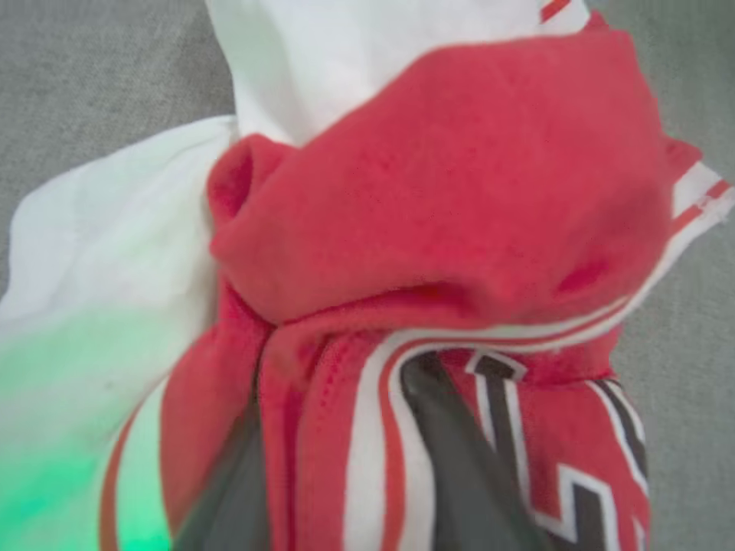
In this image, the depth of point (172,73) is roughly 11.0 centimeters.
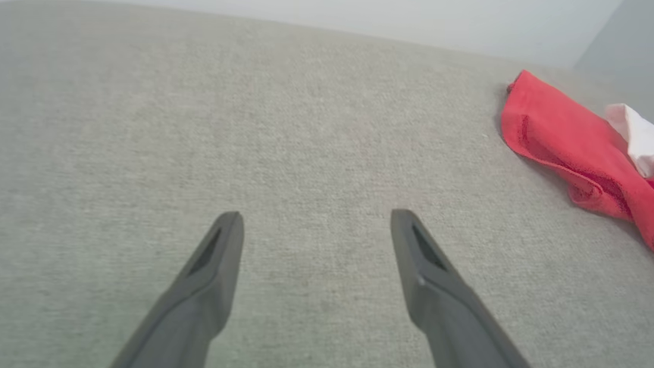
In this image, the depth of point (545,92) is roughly 31.4 centimeters.
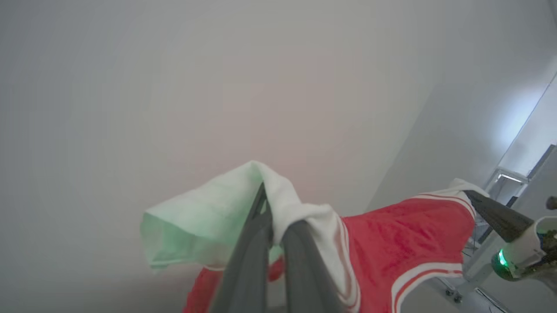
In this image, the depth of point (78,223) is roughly 29.0 centimeters.
